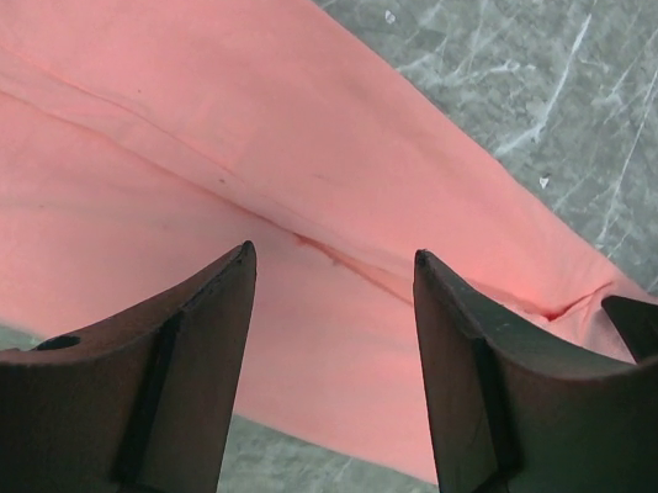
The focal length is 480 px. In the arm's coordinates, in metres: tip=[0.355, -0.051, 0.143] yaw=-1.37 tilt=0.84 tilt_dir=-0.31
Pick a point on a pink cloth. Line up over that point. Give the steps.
Pink cloth: pixel (166, 109)
Where the gripper would land: (228, 197)
Offset right in the image ~ -0.029 m
Offset up in the image ~ 0.047 m
Image right, in the arm's axes = (cos(yaw), sin(yaw)) = (cos(-1.37), sin(-1.37)) = (0.199, -0.980)
Image up, in the arm's axes = (-sin(yaw), cos(yaw)) = (0.980, 0.199)
Move = offset right * image right + offset up * image up = -0.029 * (0.199, -0.980) + 0.047 * (0.980, 0.199) = (0.040, 0.038) m
New position = tip + move = (0.355, -0.051) + (0.040, 0.038) = (0.395, -0.013) m
Length of the move = sqrt(0.040**2 + 0.038**2) = 0.055 m
Lined up already (within 0.02 m)? 0.055 >= 0.02, so no
